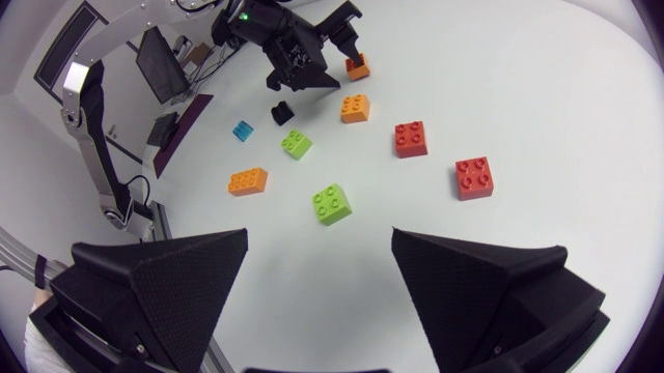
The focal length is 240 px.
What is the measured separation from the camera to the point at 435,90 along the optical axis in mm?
261

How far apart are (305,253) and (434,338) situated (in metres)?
0.195

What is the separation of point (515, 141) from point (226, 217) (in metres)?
0.400

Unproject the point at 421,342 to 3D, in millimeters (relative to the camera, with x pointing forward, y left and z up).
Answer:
(146, -81, -138)

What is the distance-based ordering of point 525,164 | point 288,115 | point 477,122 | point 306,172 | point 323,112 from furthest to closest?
point 288,115 > point 323,112 > point 306,172 > point 477,122 > point 525,164

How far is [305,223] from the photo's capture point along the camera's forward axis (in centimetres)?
26.7

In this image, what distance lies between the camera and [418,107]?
0.862 feet

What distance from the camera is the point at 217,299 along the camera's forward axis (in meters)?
0.076

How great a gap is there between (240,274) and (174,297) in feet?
0.839

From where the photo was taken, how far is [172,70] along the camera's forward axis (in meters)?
0.817

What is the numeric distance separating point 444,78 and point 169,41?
9.498ft

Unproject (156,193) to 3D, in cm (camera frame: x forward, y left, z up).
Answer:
(61.3, 52.9, -5.8)

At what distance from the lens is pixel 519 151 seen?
0.565ft

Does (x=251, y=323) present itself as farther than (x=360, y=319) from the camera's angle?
Yes

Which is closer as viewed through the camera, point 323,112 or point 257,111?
point 323,112

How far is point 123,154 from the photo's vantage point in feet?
6.702

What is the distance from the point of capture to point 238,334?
0.765ft

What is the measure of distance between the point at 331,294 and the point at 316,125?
0.231m

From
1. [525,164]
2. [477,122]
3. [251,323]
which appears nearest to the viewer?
[525,164]

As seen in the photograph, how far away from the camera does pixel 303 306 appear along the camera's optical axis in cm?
21.6

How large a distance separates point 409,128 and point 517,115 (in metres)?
0.131

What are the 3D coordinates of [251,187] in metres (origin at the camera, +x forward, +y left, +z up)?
(0.323, 0.101, -0.017)
